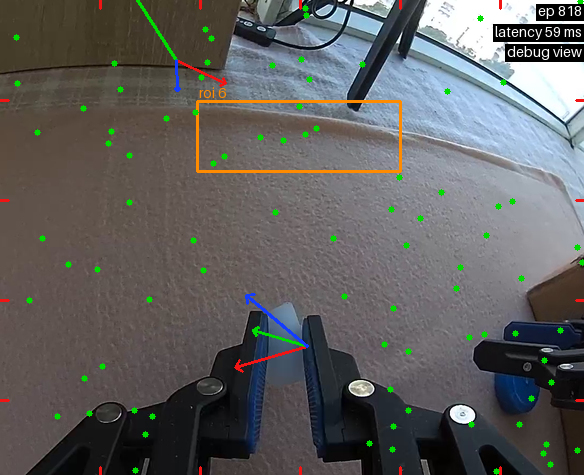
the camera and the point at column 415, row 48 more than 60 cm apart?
no

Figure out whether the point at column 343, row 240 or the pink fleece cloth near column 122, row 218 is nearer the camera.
the pink fleece cloth near column 122, row 218

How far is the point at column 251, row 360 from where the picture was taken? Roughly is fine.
about 9 cm

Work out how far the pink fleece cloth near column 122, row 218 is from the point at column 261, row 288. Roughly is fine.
about 8 cm

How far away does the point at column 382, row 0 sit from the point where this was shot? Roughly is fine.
about 35 cm

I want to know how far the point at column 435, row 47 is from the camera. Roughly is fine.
about 41 cm

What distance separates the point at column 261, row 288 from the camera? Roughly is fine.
about 16 cm

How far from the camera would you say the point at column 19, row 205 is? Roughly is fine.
about 13 cm

